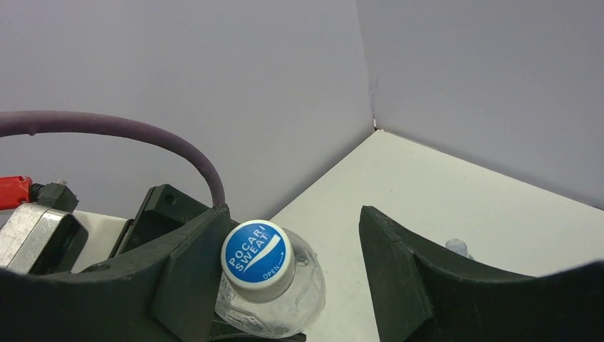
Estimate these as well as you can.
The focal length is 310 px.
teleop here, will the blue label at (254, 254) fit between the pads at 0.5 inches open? No.
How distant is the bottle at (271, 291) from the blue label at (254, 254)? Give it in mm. 17 millimetres.
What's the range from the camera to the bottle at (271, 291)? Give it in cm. 12.5 centimetres.
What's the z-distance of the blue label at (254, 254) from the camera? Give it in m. 0.125 metres.
